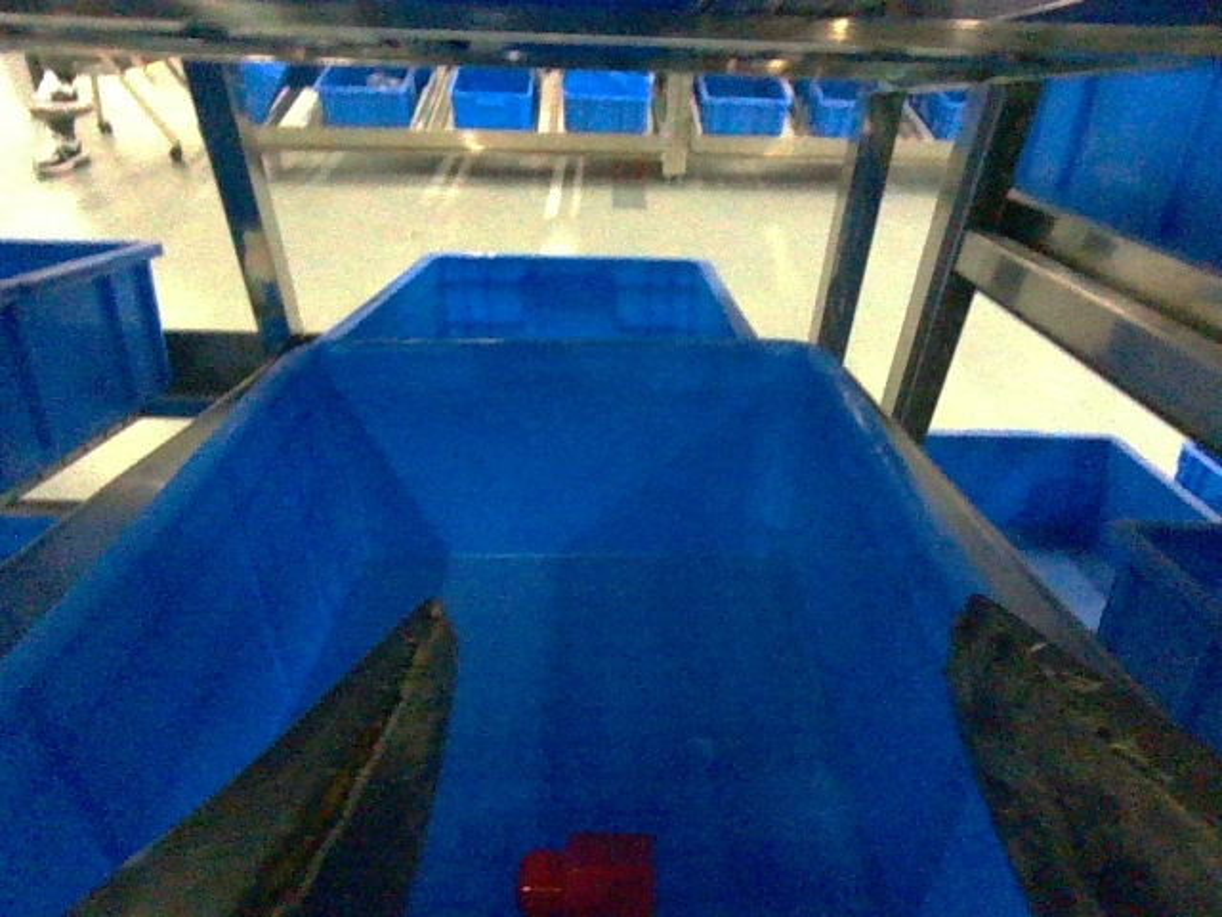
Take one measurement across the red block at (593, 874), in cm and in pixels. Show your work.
Real size ≈ 5.4 cm
Endpoints: (520, 874), (653, 874)
Size in the image = 653 - 520 = 133 px
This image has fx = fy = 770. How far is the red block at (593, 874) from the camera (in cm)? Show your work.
Depth = focal length · real size / size in the image = 770 · 5.4 / 133 = 31.3 cm
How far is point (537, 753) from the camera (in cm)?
41.4
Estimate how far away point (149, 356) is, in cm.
89.8
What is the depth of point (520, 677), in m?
0.46
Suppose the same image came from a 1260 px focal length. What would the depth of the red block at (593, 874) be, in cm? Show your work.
Depth = focal length · real size / size in the image = 1260 · 5.4 / 133 = 51.2 cm
